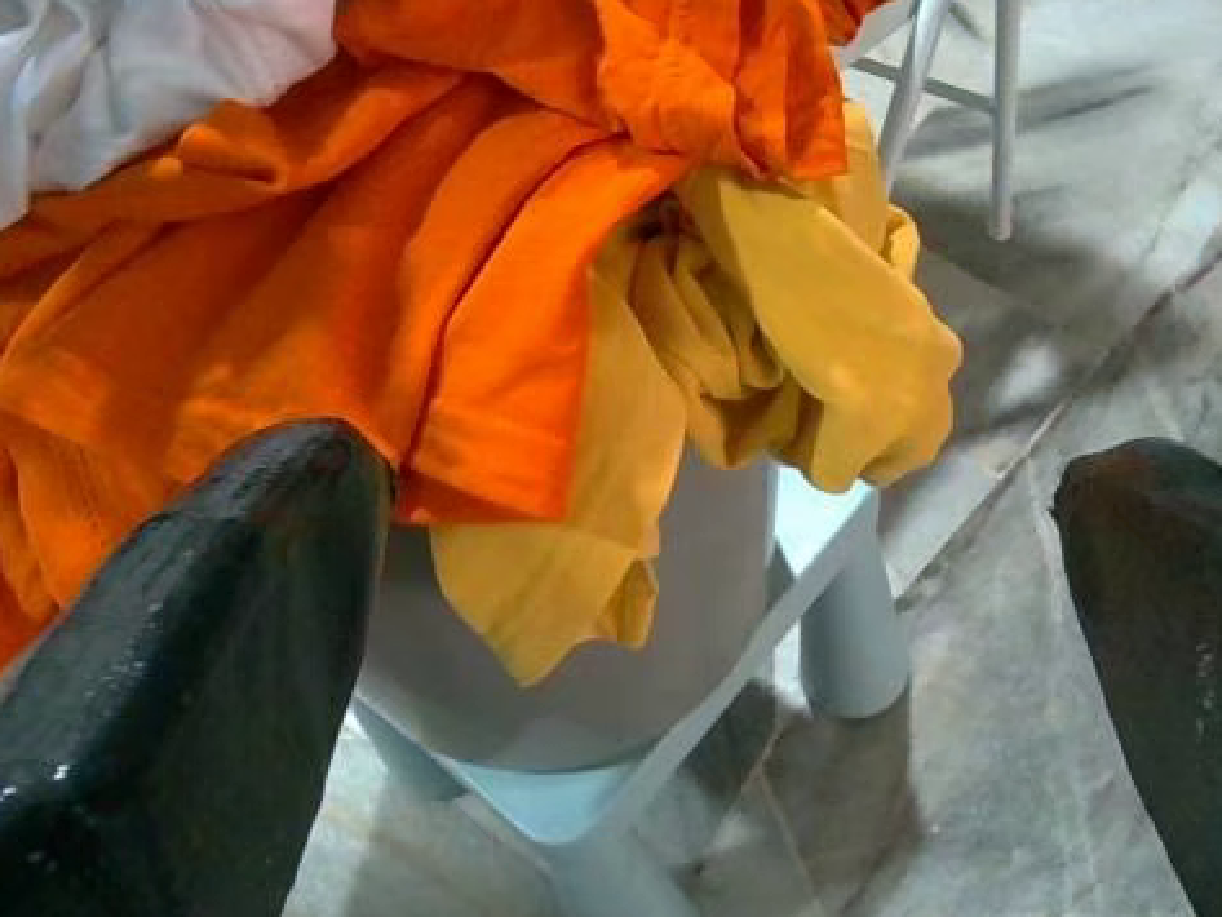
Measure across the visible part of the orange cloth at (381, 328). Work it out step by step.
True span ≈ 12.7 cm
Edge pixels: (227, 105), (512, 517)
Apparent span = √((512 - 227)² + (517 - 105)²) = 501 px
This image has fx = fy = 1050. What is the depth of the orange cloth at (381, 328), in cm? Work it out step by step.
Depth = focal length · true span / apparent span = 1050 · 12.7 / 501 = 26.6 cm
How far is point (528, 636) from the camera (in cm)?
27.2
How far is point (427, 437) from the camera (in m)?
0.253
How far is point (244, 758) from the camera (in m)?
0.069
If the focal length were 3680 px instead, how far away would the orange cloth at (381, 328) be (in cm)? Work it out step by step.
Depth = focal length · true span / apparent span = 3680 · 12.7 / 501 = 93.3 cm
